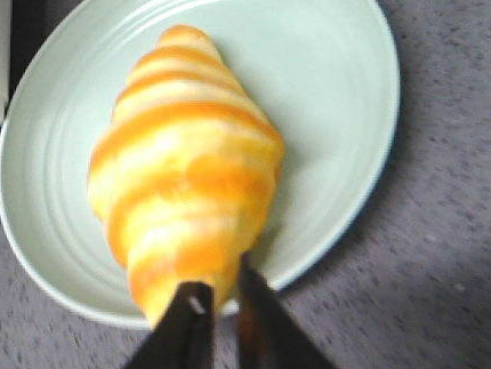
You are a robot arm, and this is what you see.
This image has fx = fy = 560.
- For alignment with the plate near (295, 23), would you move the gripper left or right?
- right
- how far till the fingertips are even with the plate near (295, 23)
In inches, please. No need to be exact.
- 7 inches
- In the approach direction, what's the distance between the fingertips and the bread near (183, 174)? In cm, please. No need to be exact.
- 9 centimeters
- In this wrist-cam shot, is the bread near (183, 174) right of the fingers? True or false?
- false
